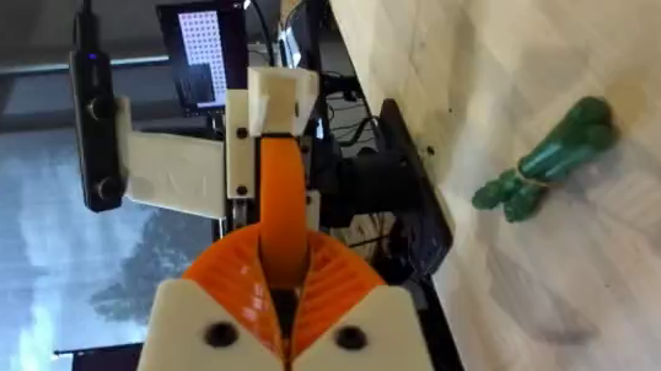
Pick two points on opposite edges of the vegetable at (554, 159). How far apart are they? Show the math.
Actual size ≈ 8.7 cm
Endpoints: (501, 207), (611, 109)
Size in the image = √((611 - 501)² + (207 - 109)²) = 147 px
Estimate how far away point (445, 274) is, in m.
0.427
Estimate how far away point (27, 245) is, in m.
2.442
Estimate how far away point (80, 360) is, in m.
1.737
